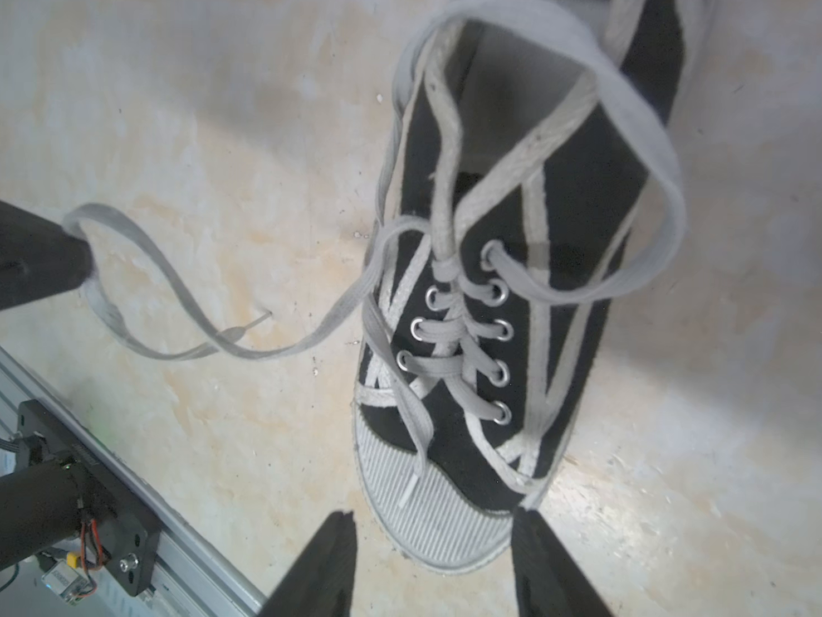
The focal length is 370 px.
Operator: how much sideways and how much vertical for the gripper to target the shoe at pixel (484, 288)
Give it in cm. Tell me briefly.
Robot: It needs 1.4cm right and 4.2cm up.
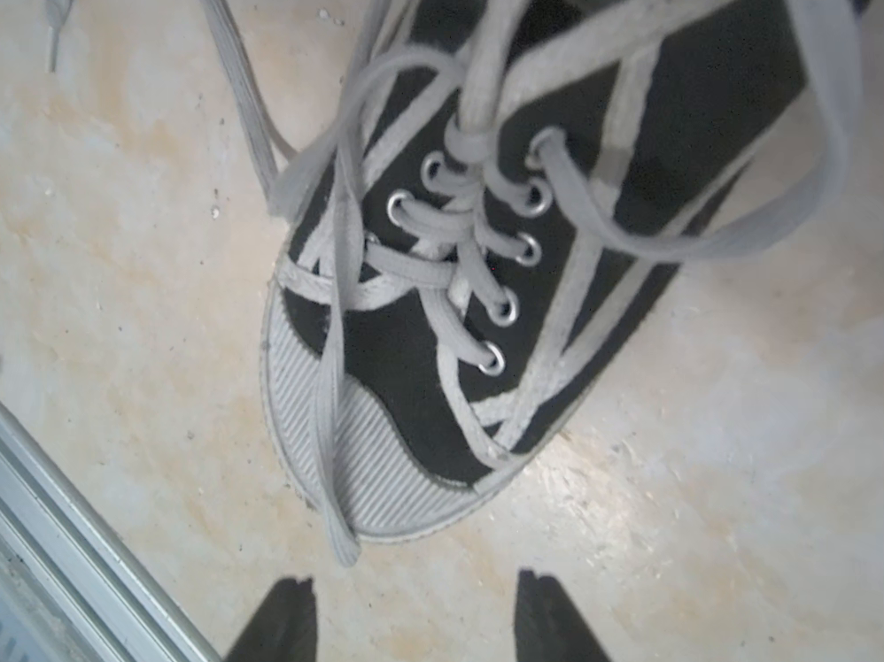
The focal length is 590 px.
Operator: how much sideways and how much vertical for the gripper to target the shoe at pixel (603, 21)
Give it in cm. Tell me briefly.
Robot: It needs 2.8cm right and 7.6cm up.
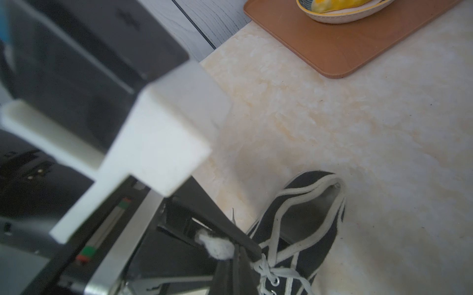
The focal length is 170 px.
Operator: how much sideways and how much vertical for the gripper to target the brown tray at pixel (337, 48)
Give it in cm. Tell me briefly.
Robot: It needs 18.6cm right and 11.8cm up.
